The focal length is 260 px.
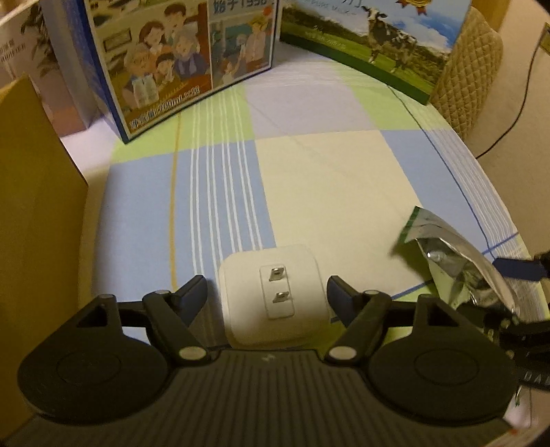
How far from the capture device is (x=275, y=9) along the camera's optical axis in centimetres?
23.7

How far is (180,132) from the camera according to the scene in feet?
0.788

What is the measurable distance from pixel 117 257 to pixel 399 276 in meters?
0.219

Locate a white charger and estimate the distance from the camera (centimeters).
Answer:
(273, 297), 12.8 centimeters

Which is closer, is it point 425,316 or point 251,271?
point 425,316

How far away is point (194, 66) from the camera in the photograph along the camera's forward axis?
0.739ft

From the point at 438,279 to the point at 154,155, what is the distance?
0.871 ft

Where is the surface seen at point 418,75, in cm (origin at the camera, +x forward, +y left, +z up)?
(28.2, -21.8, 20.5)

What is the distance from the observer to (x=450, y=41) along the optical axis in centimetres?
21.0

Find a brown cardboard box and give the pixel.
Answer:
(30, 206)

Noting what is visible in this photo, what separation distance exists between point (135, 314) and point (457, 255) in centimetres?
19.3

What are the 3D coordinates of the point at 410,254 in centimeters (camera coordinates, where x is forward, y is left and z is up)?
(18.8, -11.9, -3.0)

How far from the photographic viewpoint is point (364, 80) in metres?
0.322

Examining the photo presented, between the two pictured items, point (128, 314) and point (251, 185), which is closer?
point (128, 314)

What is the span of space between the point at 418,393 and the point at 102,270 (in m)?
0.203

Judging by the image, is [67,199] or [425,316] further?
[67,199]

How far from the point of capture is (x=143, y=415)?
3.6 cm

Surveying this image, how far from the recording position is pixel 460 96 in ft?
1.630

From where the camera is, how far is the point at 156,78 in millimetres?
203

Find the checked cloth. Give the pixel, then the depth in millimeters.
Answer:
(327, 172), 224 millimeters
